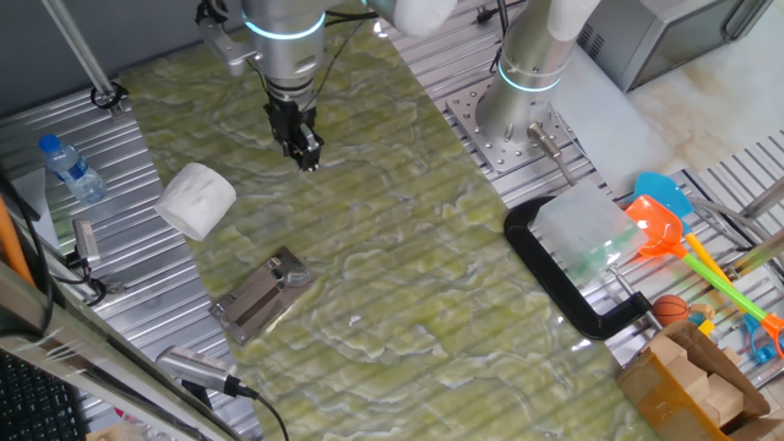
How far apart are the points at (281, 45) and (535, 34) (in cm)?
48.3
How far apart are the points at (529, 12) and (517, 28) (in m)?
0.048
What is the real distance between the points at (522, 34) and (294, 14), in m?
0.491
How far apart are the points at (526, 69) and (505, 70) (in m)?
0.053
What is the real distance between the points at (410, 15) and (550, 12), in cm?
37.8
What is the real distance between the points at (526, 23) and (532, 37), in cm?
2.5
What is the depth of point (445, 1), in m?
0.648
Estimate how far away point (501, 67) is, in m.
1.094
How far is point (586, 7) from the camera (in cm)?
91.3
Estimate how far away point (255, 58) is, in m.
0.729
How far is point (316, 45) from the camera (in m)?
0.720
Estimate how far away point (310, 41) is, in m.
0.705
